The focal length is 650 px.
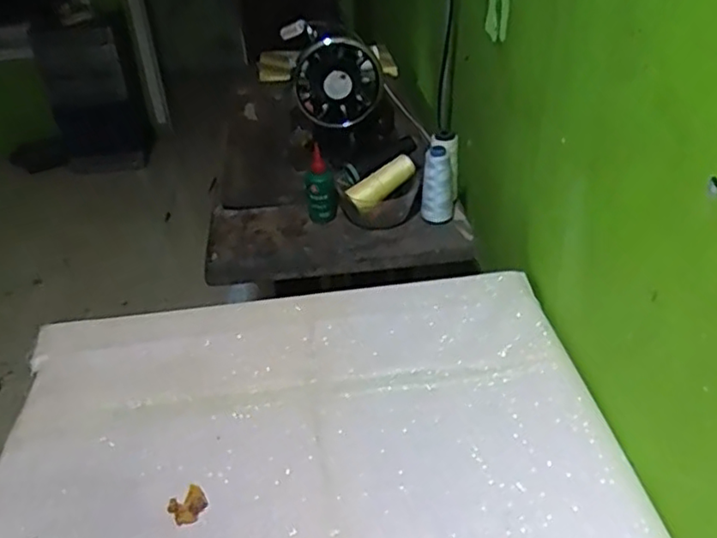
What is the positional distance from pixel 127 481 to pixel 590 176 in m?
0.54

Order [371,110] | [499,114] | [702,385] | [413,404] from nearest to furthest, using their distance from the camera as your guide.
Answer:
[702,385] < [413,404] < [499,114] < [371,110]

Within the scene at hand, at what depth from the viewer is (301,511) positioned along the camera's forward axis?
581 mm

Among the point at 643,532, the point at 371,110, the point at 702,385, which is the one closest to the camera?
the point at 702,385

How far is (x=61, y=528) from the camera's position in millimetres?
585

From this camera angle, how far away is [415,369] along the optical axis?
2.366 ft

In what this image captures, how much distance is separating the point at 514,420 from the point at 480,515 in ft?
0.37

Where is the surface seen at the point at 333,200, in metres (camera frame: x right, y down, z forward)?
(-0.038, -0.101, 0.960)

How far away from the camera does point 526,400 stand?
0.66 meters

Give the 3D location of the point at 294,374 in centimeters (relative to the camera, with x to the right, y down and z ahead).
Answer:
(-7.2, 11.9, 72.7)

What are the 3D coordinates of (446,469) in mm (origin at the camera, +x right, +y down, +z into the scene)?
(83, 190, 610)

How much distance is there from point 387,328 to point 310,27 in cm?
61.3

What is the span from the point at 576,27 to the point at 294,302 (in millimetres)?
448

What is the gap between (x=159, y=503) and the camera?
59.3 cm

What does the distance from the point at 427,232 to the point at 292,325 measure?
0.907 feet

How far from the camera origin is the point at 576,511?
1.833 feet

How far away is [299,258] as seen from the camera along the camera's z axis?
924 mm

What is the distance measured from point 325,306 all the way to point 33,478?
36.6cm

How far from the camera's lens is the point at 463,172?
1031 millimetres

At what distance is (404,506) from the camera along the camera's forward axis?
0.58 m

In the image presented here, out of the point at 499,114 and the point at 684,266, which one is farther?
the point at 499,114

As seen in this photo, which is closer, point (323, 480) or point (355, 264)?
point (323, 480)

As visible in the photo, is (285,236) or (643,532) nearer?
(643,532)
